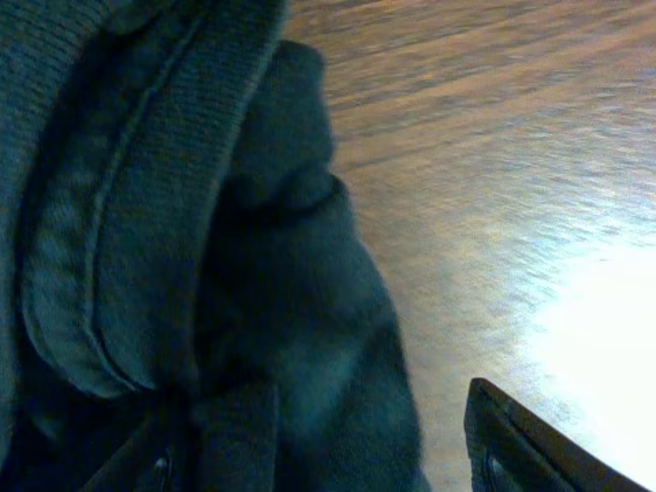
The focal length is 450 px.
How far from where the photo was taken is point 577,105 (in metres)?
0.107

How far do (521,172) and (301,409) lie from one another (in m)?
0.077

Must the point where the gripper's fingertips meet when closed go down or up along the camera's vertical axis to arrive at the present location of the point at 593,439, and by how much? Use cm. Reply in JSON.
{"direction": "down", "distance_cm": 2.1}

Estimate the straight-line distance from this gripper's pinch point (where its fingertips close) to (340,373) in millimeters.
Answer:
7

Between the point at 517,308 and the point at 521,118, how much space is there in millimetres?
48

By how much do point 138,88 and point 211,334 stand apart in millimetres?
50

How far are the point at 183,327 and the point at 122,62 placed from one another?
0.053 metres

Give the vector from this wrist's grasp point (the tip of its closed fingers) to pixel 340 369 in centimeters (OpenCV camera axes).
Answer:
(0.3, -0.7, 0.3)

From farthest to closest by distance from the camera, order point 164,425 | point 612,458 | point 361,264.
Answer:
point 612,458
point 361,264
point 164,425

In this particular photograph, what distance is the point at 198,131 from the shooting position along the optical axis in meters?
0.084

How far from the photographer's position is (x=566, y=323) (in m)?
0.117

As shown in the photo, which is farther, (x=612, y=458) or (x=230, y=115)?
(x=612, y=458)

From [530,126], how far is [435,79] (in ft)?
0.086

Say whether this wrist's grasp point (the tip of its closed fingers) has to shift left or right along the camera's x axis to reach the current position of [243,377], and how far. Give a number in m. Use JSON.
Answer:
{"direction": "left", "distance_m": 0.017}

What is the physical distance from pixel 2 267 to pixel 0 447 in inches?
1.62

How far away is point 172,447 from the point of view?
0.084 meters

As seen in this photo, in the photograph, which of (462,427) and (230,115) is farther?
(462,427)

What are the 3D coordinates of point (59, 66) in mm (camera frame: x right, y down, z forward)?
(-50, -33, 82)

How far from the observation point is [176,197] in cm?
8.4

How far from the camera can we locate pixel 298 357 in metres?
0.096

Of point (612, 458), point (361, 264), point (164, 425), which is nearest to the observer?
point (164, 425)

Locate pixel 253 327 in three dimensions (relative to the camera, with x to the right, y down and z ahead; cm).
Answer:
(-1.6, 1.7, 9.5)

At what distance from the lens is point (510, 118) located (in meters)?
0.107

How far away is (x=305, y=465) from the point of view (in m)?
0.094

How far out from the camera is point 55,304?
0.284 feet

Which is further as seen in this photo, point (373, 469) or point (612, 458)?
point (612, 458)

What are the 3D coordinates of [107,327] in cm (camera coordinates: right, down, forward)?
(-4.3, 1.6, 8.7)
